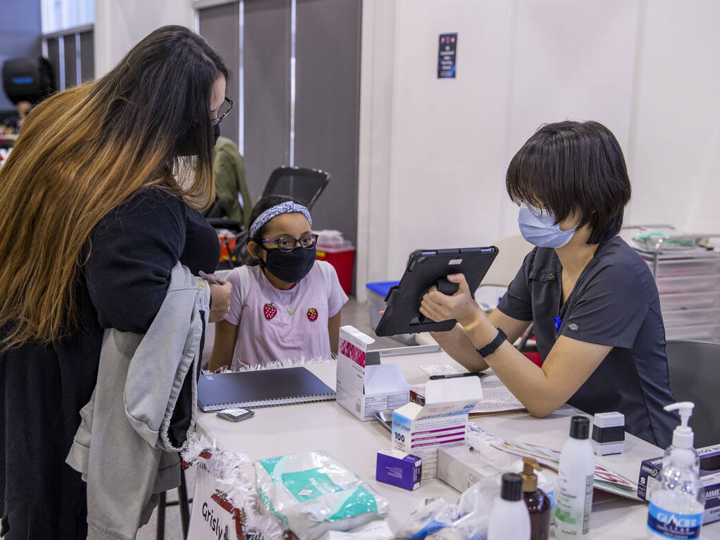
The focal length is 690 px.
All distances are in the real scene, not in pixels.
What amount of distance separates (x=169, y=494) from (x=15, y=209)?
1.60m

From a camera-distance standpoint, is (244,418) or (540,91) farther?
(540,91)

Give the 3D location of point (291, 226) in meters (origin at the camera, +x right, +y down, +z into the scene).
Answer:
(-0.23, -0.15, 2.30)

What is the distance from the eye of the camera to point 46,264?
1.37 m

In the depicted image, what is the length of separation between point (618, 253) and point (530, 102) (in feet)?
10.7

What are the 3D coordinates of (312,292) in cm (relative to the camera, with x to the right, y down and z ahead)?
(-17, 8, 243)

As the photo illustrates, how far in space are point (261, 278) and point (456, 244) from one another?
3.02 metres

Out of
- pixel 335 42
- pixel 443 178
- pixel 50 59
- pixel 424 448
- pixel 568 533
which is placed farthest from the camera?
pixel 50 59

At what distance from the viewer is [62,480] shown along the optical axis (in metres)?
1.49

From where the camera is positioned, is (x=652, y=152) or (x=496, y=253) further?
(x=652, y=152)

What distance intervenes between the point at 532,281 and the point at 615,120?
2.74 meters

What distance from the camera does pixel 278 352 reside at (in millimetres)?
2334

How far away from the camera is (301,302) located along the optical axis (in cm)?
241

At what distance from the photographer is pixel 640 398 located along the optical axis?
66.5 inches

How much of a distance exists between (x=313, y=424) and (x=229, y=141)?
4449mm

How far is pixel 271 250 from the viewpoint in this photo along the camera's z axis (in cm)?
224

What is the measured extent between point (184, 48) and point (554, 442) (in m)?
1.16

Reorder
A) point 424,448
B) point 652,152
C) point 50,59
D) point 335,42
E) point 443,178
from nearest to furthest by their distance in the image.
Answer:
point 424,448 → point 652,152 → point 443,178 → point 335,42 → point 50,59

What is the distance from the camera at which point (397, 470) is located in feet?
4.15

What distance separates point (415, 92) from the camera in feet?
17.1

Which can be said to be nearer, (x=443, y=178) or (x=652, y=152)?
(x=652, y=152)

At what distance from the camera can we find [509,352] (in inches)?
63.4

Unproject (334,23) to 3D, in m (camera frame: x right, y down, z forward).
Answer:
(-0.24, -2.30, 6.41)
